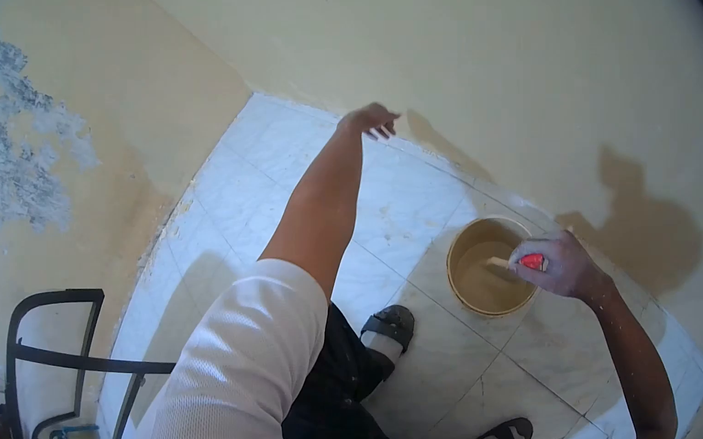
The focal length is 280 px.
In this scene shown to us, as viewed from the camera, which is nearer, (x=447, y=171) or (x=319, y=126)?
(x=447, y=171)

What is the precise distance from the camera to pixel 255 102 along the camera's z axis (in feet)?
4.294

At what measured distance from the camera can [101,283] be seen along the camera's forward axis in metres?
1.135

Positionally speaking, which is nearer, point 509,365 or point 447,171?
point 509,365

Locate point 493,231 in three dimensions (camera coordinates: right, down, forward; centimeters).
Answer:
(32.5, 2.2, 58.7)

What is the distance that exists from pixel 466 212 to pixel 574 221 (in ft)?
0.955

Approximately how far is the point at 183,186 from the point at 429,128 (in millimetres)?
1271

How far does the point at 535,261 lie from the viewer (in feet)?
0.977

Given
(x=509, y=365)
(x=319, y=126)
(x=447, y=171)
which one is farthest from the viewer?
(x=319, y=126)

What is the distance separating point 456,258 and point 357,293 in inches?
10.75

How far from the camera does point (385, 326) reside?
627 millimetres

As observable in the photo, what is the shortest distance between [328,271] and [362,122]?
30.1 centimetres

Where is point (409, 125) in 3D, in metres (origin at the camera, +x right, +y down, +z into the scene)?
(0.160, -0.259, 0.734)

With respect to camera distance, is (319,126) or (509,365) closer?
(509,365)

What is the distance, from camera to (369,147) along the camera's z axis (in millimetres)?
894

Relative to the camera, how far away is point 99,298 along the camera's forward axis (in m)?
0.690

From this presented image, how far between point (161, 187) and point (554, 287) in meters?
1.623

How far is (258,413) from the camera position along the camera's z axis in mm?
126

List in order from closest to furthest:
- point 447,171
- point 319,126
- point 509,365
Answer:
point 509,365 → point 447,171 → point 319,126

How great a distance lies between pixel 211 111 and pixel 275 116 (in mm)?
439

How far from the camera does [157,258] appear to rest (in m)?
1.271

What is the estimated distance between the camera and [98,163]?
91.9 centimetres

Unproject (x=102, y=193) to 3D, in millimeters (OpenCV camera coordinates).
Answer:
(-1241, -160, 1003)
